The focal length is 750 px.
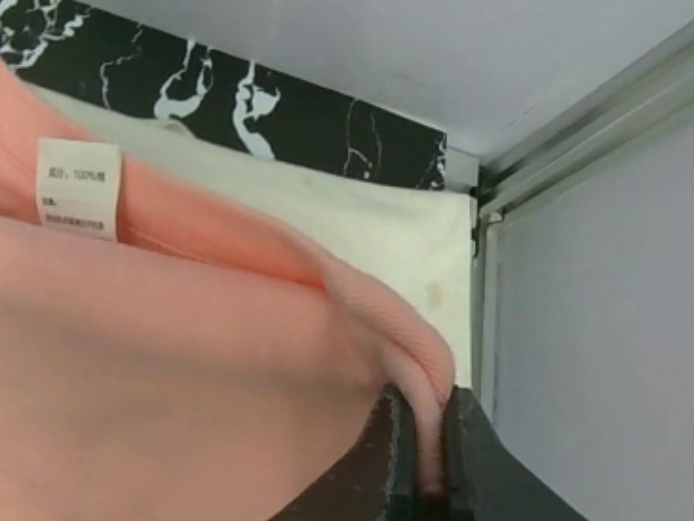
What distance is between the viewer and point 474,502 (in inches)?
3.38

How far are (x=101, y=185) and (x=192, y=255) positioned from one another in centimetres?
2.7

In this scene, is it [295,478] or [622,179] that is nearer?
[295,478]

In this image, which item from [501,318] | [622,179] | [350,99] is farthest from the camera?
[501,318]

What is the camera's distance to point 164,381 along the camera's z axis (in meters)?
0.190

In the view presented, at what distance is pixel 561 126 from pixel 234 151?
0.192 meters

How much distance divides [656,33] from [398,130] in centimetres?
15.6

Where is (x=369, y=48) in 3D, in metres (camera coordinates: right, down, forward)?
(0.013, -0.111, 0.400)

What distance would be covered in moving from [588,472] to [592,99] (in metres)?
0.206

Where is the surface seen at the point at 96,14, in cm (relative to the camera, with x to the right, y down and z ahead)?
(-12.4, -12.2, 39.6)

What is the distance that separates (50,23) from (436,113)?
0.208 m

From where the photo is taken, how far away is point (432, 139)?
45.8cm

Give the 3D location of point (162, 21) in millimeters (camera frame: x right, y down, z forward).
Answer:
(-93, -121, 402)

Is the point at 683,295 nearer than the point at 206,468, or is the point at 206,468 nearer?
the point at 206,468

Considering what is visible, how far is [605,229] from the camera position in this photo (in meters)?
0.404

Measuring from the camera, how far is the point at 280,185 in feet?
1.263

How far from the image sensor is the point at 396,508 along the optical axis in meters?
0.089

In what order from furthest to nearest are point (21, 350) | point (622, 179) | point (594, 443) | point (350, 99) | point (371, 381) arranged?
point (350, 99)
point (622, 179)
point (594, 443)
point (21, 350)
point (371, 381)

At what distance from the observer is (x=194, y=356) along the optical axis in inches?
7.35

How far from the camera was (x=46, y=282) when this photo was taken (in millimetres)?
189

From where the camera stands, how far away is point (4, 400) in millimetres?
195

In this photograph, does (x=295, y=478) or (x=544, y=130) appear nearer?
(x=295, y=478)

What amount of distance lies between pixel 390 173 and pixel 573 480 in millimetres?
201
